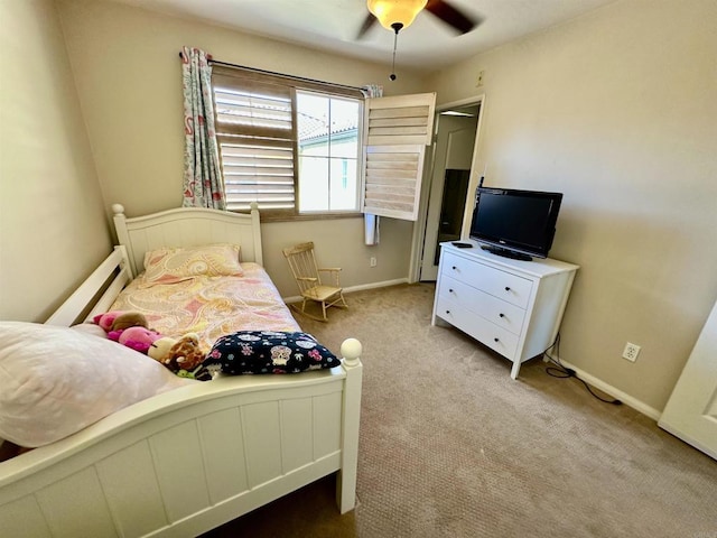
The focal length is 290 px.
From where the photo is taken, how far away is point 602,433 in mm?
1713

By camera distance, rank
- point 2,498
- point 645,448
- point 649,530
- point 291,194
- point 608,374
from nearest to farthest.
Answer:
point 2,498
point 649,530
point 645,448
point 608,374
point 291,194

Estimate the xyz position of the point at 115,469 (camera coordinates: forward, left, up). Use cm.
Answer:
(75, 62, -52)

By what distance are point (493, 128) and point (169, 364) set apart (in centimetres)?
296

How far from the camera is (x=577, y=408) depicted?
1.89 metres

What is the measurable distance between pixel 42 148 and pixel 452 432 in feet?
8.77

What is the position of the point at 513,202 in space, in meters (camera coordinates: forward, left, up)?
(2.16, -1.16, 0.50)

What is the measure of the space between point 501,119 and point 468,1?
3.30ft

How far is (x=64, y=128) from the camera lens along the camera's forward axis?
5.74ft

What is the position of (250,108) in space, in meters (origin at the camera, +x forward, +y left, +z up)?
(2.52, 0.94, 1.40)

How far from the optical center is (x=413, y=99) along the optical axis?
8.79ft

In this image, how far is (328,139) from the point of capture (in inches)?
118

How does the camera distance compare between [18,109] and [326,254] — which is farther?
[326,254]

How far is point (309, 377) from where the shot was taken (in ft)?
3.17

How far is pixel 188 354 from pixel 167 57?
235 centimetres

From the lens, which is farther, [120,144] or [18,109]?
[120,144]

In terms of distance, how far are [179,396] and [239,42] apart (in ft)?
9.03

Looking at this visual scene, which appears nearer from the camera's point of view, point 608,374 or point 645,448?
point 645,448

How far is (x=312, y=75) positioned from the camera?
2.69m

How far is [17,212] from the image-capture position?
1227mm

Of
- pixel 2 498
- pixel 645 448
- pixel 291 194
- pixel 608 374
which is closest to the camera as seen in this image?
pixel 2 498

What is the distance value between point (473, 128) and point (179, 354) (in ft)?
12.2

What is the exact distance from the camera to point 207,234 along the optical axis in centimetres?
255
